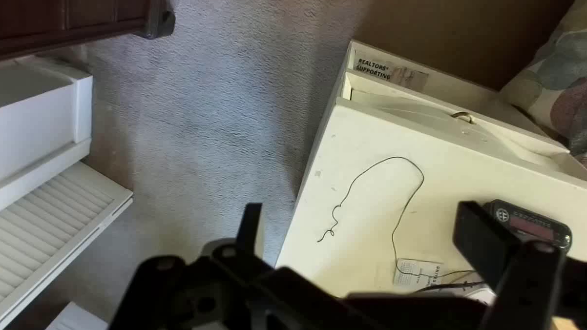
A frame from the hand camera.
- depth check: the reddish panel at (532, 226) vs the printed white card at (416, 274), which is farther
Return JSON.
- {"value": "printed white card"}
- I wonder if pixel (479, 251) is further away from the camera than pixel (107, 196). Return JSON.
- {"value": false}
- Would you say pixel (562, 112) or pixel (0, 262) is farther from the camera? Return JSON.
- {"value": "pixel (0, 262)"}
